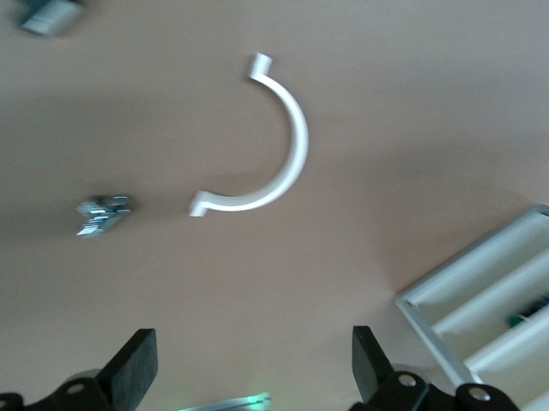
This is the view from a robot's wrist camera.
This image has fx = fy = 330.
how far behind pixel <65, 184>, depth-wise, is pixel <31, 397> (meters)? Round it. 0.12
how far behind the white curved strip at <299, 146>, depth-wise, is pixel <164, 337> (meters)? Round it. 0.10
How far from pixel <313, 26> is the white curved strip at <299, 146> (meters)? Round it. 0.13
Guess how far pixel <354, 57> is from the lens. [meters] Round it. 0.37
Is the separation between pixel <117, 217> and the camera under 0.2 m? nope
